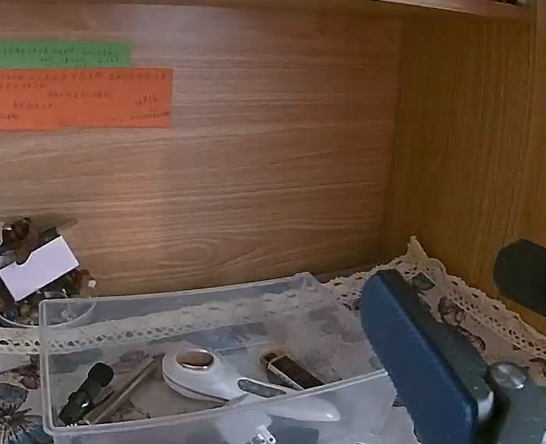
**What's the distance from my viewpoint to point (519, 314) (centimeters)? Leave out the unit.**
47.7

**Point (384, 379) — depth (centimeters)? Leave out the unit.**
34.2

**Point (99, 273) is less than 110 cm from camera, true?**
yes

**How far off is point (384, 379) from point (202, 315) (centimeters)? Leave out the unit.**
22.2

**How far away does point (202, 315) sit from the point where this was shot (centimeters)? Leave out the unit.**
49.6

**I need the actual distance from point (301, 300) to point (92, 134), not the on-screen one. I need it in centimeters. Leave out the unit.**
26.9

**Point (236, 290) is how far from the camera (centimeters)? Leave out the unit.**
44.1

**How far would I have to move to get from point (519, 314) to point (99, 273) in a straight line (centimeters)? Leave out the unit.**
47.2

